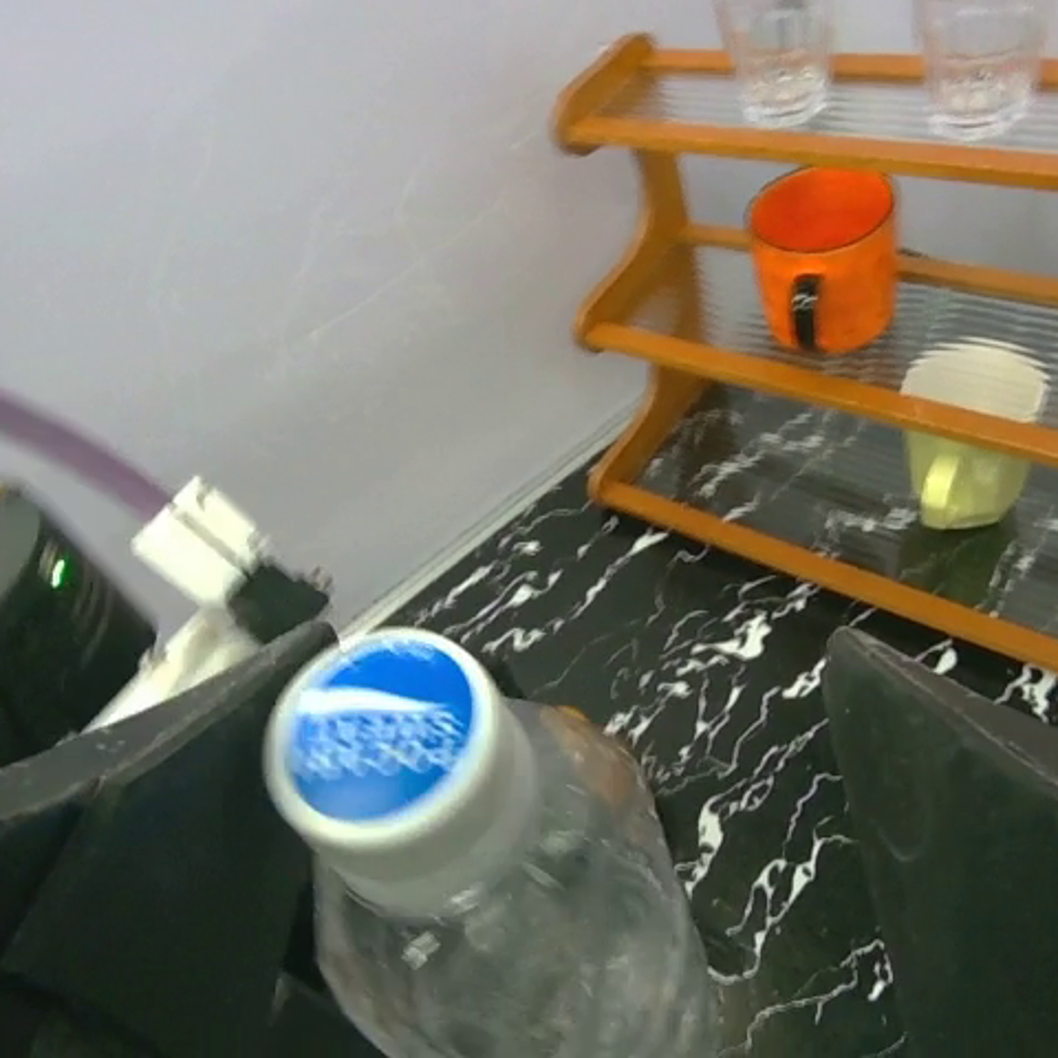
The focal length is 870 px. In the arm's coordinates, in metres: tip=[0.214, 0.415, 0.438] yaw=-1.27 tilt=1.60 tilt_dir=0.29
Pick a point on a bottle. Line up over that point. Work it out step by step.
Bottle: at (503, 915)
Where the gripper would land: below the image
Offset right in the image ~ -0.009 m
Offset up in the image ~ -0.044 m (as if seen from straight overhead; perspective puts the point's pixel above the landing spot)
Image right, in the arm's axes = (cos(yaw), sin(yaw)) = (cos(-1.27), sin(-1.27)) = (0.296, -0.955)
Image up, in the arm's axes = (-sin(yaw), cos(yaw)) = (0.955, 0.296)
Move = offset right * image right + offset up * image up = -0.009 * (0.296, -0.955) + (-0.044) * (0.955, 0.296) = (-0.045, -0.004) m
Goal = tip + move = (0.214, 0.415) + (-0.045, -0.004) = (0.169, 0.411) m
Length of the move = sqrt((-0.045)**2 + (-0.004)**2) = 0.045 m
Lined up before moving (within 0.02 m)? 0.045 >= 0.02, so no
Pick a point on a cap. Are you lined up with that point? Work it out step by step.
Cap: at (395, 765)
Where the gripper would land: below the image
Offset right in the image ~ -0.009 m
Offset up in the image ~ -0.039 m (as if seen from straight overhead; perspective puts the point's pixel above the landing spot)
Image right, in the arm's axes = (cos(yaw), sin(yaw)) = (cos(-1.27), sin(-1.27)) = (0.296, -0.955)
Image up, in the arm's axes = (-sin(yaw), cos(yaw)) = (0.955, 0.296)
Move = offset right * image right + offset up * image up = -0.009 * (0.296, -0.955) + (-0.039) * (0.955, 0.296) = (-0.040, -0.003) m
Goal = tip + move = (0.214, 0.415) + (-0.040, -0.003) = (0.174, 0.412) m
Length of the move = sqrt((-0.040)**2 + (-0.003)**2) = 0.040 m
Lined up (within 0.02 m)? 0.040 >= 0.02, so no
